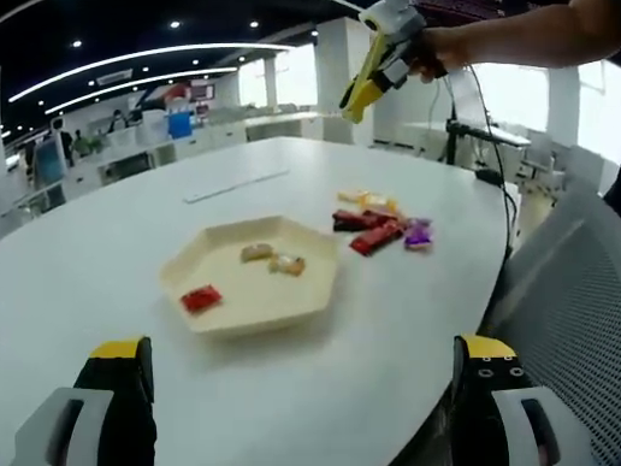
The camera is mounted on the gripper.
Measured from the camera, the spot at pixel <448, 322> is 22.3 cm away.
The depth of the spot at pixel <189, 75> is 526.8 cm.
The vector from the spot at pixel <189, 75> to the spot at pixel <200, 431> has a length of 741.2 cm.
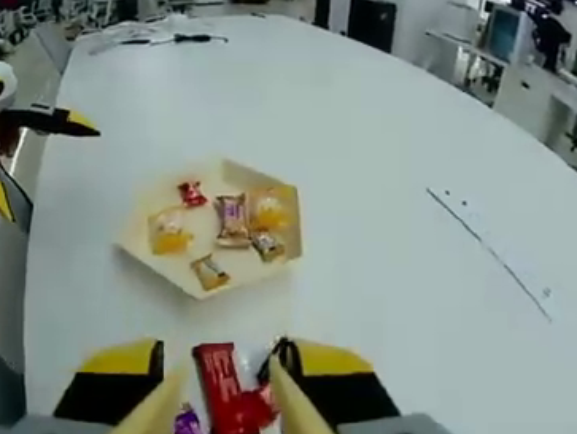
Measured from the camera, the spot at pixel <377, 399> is 7.7 cm away.
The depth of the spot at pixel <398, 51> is 260.7 cm.
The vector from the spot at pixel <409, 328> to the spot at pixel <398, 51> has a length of 290.0 cm.
